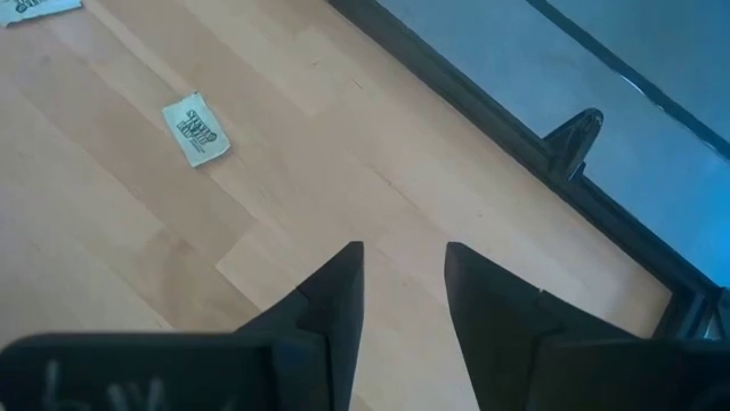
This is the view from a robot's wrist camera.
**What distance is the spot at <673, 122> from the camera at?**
The depth is 144.3 cm.

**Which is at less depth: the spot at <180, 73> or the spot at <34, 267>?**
The spot at <34, 267> is closest.

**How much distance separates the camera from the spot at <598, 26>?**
Estimated at 150.3 cm.

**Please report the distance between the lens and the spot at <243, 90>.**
That's 30.8 cm.

